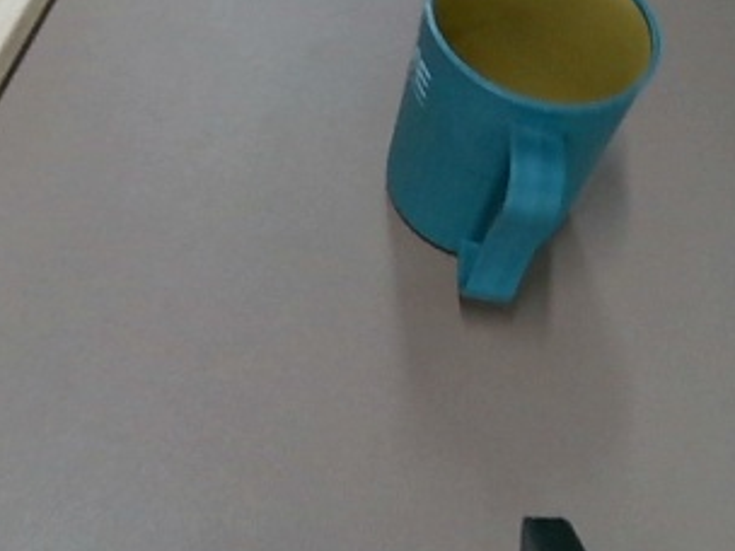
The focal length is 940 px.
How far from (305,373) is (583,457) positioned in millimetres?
101

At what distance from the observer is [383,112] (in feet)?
1.333

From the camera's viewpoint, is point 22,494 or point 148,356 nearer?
point 22,494

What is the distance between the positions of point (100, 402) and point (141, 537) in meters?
0.048

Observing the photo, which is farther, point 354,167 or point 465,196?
point 354,167

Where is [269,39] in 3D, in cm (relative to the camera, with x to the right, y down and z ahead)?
(-4.5, -10.8, 41.8)

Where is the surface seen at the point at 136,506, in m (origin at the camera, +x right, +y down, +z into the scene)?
(-0.074, 0.073, 0.302)

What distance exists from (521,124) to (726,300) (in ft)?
0.454

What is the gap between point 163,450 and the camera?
312 mm

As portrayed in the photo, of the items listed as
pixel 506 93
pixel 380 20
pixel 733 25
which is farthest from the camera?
pixel 733 25

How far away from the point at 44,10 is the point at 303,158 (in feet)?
0.461

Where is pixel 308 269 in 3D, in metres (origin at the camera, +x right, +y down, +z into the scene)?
(-0.023, -0.003, 0.358)

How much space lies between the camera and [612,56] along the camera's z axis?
1.109ft

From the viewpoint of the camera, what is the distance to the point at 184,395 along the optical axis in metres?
0.324

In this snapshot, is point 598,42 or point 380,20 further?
point 380,20

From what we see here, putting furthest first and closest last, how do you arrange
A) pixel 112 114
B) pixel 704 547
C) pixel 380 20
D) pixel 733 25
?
pixel 733 25 > pixel 380 20 > pixel 112 114 > pixel 704 547

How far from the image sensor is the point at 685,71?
1.481ft

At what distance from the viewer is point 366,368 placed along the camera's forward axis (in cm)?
34.1

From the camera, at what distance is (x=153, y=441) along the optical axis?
1.028 feet

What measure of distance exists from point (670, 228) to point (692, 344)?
0.178 feet

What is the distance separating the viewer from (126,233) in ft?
1.157

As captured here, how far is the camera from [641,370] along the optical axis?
1.180ft
